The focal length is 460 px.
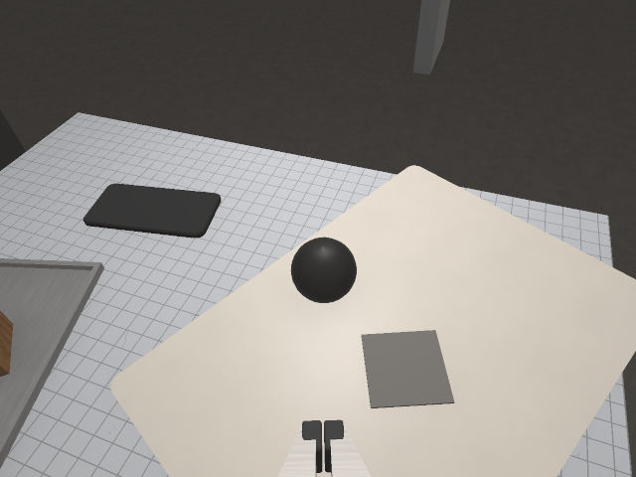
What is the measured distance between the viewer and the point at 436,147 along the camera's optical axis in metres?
2.210

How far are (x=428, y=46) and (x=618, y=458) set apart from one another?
8.493 ft

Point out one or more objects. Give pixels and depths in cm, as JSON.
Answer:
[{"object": "ball", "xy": [323, 269], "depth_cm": 43.0}, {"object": "tile", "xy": [405, 370], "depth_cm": 41.9}, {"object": "phone", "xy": [154, 210], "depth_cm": 57.5}]

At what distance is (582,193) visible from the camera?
1.948 metres

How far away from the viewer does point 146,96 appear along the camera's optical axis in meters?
2.650

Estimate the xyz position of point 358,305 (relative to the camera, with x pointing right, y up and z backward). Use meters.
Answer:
(0.042, -0.069, -0.472)

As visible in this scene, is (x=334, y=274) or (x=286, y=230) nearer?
(x=334, y=274)

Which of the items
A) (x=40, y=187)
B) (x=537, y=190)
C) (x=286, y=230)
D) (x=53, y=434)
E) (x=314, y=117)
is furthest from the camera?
(x=314, y=117)

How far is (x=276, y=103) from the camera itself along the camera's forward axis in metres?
2.545

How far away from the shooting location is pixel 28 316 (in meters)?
0.476

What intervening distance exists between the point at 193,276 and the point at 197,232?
6.3 cm

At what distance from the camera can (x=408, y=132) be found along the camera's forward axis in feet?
7.564

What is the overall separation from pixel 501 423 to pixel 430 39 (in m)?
2.564

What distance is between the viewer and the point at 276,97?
2.590 meters

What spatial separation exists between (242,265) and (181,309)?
0.082m

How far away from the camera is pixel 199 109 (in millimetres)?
2530

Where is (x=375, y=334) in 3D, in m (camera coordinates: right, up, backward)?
(0.056, -0.094, -0.446)

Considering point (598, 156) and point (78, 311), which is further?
point (598, 156)
